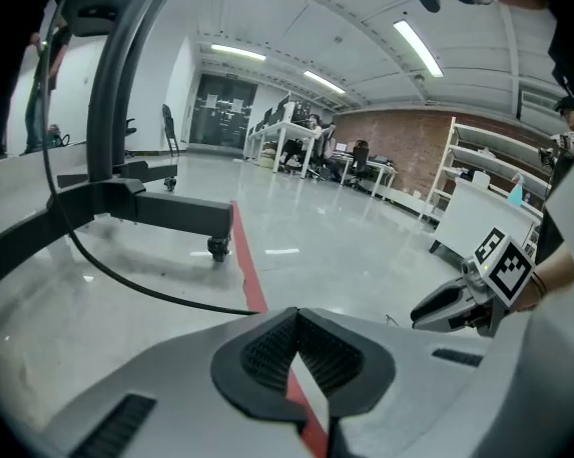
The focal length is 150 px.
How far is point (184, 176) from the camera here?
91.0 cm

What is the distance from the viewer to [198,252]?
0.937ft

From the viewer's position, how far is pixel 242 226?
1.440 feet

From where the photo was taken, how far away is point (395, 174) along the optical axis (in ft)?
10.222

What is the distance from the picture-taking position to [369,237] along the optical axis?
603 mm

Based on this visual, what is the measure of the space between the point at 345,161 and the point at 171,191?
476.0cm

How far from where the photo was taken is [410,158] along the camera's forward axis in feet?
9.006

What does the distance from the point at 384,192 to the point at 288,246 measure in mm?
4003

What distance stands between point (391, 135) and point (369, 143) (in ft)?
2.337

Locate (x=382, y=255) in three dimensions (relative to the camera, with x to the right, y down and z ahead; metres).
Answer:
(0.332, 0.091, 0.465)

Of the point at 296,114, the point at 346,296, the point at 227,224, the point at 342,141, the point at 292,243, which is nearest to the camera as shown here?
the point at 227,224

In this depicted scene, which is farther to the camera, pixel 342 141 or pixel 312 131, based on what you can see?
pixel 342 141

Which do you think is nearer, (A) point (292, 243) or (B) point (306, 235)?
(A) point (292, 243)

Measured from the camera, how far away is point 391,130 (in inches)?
122.02

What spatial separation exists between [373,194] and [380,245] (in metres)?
3.140

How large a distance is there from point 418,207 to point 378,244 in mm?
3295

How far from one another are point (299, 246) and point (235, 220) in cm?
21.5

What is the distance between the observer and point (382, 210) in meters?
1.562

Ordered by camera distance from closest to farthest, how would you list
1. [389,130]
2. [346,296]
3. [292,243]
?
[346,296] → [292,243] → [389,130]

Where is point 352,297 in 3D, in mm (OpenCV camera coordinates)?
(127, 135, 263)

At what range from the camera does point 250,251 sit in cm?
33.5

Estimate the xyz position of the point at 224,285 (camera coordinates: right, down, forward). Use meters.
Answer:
(-0.103, 0.092, 0.231)

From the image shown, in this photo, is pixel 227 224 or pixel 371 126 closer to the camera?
pixel 227 224
